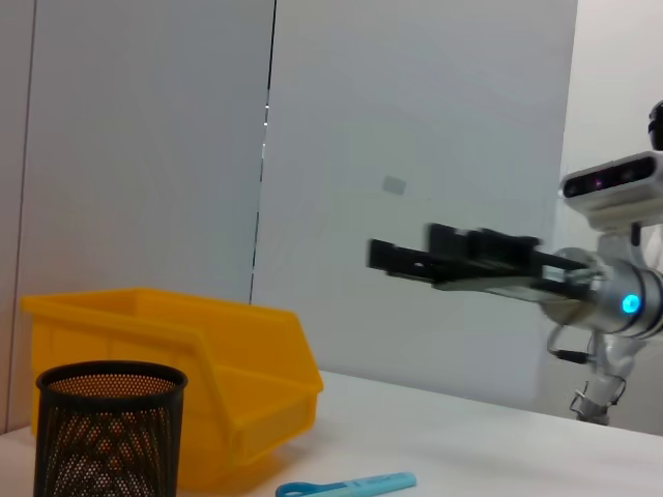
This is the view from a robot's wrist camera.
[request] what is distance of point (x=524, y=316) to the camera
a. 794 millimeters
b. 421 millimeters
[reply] a. 794 millimeters
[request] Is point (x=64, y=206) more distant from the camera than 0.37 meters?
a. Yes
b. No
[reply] a. Yes
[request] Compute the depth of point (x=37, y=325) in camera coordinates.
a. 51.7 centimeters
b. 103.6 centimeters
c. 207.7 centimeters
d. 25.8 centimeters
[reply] a. 51.7 centimeters
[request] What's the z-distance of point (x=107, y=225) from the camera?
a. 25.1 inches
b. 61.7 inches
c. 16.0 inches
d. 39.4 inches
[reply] a. 25.1 inches
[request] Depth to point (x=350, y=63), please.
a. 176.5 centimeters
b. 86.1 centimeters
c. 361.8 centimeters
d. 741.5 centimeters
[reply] b. 86.1 centimeters
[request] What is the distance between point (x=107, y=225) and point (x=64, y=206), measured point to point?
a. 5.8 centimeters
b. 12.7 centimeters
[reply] a. 5.8 centimeters
